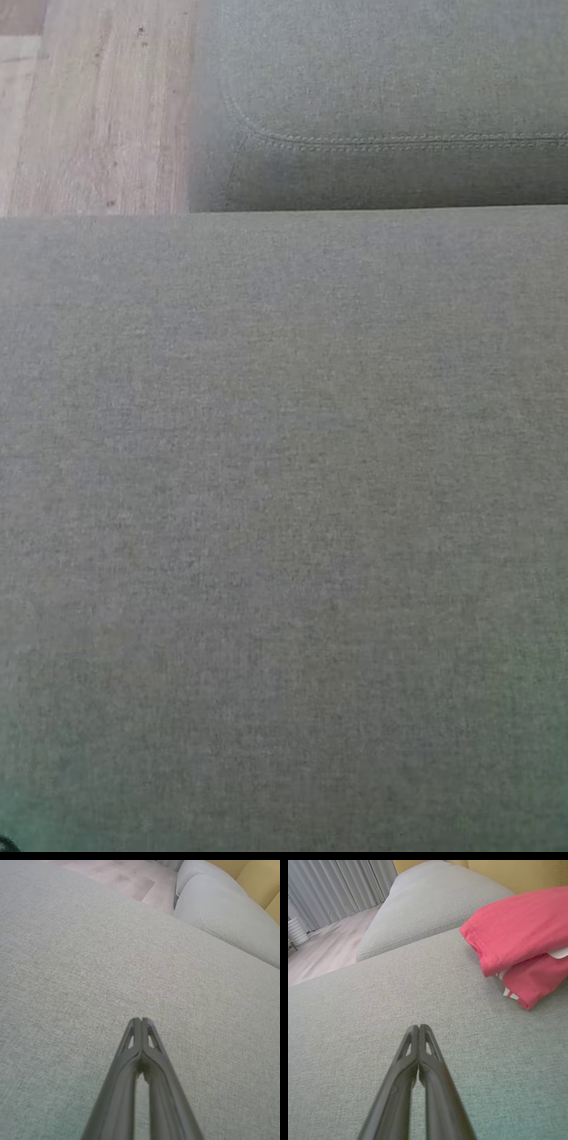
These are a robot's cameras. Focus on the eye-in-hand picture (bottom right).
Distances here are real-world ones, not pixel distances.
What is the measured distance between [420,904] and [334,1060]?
0.626 meters

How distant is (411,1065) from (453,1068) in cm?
9.7

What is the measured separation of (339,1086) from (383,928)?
57.5 centimetres

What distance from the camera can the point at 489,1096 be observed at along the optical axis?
13.9 cm

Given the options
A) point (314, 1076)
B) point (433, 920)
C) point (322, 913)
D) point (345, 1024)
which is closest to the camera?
point (314, 1076)

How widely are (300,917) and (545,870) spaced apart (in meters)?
4.195

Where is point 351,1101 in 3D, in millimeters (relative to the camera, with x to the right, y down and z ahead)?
(-69, 93, 164)

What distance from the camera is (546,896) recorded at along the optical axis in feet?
0.752

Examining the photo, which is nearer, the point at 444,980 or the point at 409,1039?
the point at 409,1039

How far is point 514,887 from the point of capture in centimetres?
67.2

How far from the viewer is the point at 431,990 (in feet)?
0.800

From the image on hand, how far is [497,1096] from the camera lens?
0.450 feet

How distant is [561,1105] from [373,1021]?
194mm

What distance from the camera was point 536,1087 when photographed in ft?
0.443

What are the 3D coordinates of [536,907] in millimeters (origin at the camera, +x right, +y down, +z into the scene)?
(116, -99, 217)

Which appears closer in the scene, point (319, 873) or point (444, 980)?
point (444, 980)

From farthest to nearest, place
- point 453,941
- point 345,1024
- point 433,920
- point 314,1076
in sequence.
point 433,920 > point 453,941 > point 345,1024 > point 314,1076

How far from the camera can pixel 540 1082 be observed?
0.447 feet

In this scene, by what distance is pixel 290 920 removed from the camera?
292.7 cm

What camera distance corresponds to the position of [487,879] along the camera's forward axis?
2.475 feet

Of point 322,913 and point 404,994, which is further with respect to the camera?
point 322,913

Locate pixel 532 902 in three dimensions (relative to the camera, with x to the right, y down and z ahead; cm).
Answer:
(12.0, -11.1, 23.2)

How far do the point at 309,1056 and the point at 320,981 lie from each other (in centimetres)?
23.4
